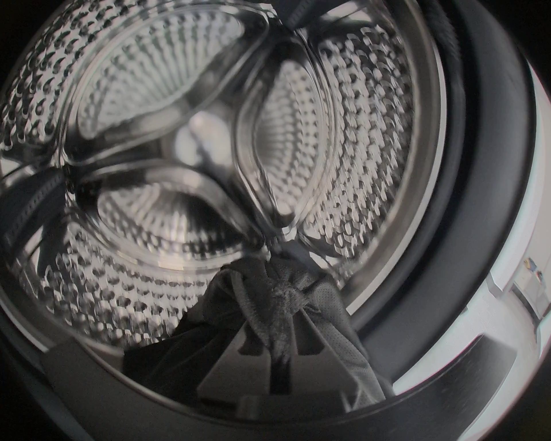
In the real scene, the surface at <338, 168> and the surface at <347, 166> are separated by 2.3 centimetres, point to point.
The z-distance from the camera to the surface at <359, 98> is 18.4 centimetres.
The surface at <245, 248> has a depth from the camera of 32.2 centimetres.
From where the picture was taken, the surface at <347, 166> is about 25.5 centimetres away.
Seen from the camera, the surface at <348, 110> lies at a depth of 21.3 centimetres.
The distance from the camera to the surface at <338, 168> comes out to 27.5 centimetres.
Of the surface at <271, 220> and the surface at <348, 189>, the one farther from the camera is the surface at <271, 220>.
